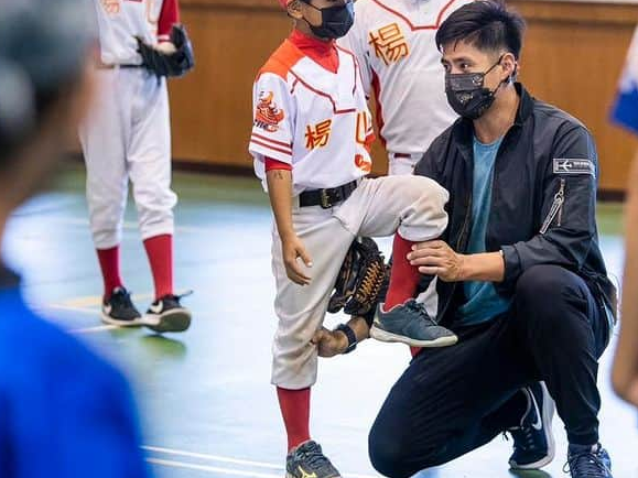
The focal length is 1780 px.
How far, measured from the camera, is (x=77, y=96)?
136cm

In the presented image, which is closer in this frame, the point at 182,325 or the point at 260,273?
the point at 182,325

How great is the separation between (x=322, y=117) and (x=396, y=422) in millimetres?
992

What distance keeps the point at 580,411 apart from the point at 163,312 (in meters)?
3.23

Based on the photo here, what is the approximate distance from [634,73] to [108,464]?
1.14 metres

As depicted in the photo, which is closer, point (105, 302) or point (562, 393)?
point (562, 393)

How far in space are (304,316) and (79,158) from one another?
11101 mm

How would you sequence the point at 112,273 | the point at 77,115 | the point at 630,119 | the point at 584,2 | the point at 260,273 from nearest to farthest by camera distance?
the point at 77,115 < the point at 630,119 < the point at 112,273 < the point at 260,273 < the point at 584,2

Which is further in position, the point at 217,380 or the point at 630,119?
the point at 217,380

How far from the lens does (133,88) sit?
29.0ft

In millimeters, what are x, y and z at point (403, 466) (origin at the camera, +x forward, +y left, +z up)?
(5597, -266, -712)

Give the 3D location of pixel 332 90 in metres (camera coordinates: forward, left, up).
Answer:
(5.69, -0.04, 0.48)

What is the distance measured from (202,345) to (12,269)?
6.60 m

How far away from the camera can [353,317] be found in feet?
18.6

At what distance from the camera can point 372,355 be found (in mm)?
7829

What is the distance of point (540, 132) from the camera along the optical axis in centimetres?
552

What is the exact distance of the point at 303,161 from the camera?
18.5 ft

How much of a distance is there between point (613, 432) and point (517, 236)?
1.32 metres

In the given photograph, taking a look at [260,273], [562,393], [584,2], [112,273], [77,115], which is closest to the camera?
[77,115]

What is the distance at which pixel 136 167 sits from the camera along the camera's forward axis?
8851mm

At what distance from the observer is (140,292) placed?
9.37 metres

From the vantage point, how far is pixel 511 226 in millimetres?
5496

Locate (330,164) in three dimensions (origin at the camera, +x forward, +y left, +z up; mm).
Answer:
(5648, -35, 237)
